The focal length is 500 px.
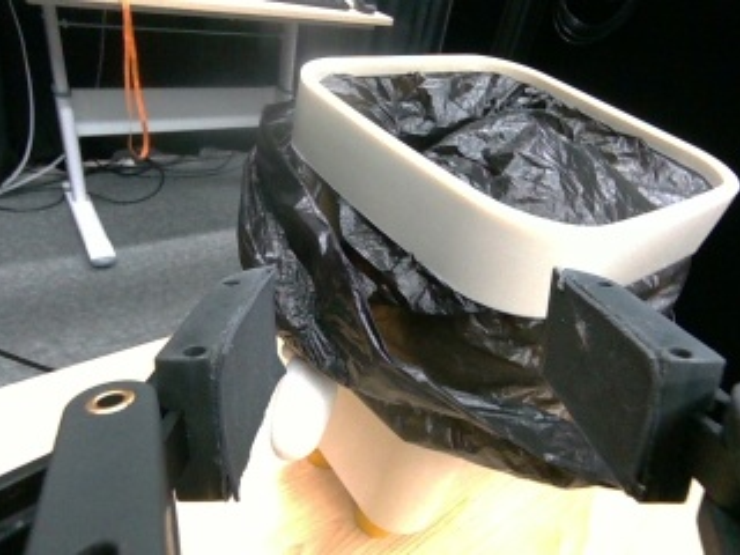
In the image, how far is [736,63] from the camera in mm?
1059

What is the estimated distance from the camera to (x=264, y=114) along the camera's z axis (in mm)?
261

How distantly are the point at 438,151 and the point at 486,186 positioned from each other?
0.036 metres

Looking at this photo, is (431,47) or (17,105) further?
(431,47)

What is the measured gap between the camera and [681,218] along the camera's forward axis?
186mm

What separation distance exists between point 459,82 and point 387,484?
23.4 centimetres

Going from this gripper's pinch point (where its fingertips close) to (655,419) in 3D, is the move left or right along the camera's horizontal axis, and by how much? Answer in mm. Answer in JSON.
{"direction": "right", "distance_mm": 33}

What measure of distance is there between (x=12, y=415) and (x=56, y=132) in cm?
162.4

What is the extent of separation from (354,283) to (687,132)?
1272 mm

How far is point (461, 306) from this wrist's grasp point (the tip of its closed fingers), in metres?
0.067

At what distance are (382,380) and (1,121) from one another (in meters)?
1.893

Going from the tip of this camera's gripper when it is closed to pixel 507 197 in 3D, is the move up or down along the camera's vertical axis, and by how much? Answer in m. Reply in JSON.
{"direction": "up", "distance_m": 0.039}

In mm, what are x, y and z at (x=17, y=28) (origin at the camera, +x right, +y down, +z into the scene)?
(-1046, -738, 1462)

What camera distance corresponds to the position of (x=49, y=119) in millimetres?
1639

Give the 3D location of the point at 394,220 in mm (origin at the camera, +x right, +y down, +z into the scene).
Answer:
(9, -21, 190)

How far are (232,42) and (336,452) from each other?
1773mm

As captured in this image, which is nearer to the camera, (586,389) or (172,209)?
(586,389)

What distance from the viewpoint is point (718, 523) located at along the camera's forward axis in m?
0.064

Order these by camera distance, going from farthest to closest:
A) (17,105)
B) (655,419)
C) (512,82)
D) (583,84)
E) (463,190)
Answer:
(17,105), (583,84), (512,82), (463,190), (655,419)

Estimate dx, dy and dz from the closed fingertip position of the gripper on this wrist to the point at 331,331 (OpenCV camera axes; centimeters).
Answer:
(-2.1, 1.2, 6.6)

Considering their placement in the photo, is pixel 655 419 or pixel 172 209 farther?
pixel 172 209

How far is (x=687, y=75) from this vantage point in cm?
114.7

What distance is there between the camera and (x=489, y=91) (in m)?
0.303

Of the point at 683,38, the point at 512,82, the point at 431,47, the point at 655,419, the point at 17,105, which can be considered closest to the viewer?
the point at 655,419

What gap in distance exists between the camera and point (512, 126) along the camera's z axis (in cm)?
22.6

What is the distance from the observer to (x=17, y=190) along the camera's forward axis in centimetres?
167.1

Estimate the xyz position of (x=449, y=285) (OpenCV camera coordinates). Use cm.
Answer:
(2.8, 0.3, 17.7)
